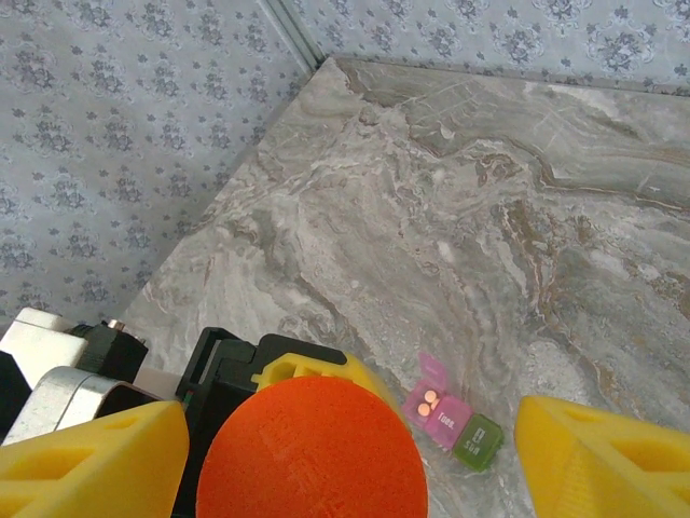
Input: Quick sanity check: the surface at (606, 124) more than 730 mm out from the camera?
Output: no
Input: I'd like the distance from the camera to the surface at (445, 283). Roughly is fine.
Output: 454 mm
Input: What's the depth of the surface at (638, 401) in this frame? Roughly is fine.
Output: 328 mm
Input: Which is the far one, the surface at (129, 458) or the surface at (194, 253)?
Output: the surface at (194, 253)
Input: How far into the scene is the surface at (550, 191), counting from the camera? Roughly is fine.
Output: 448 mm
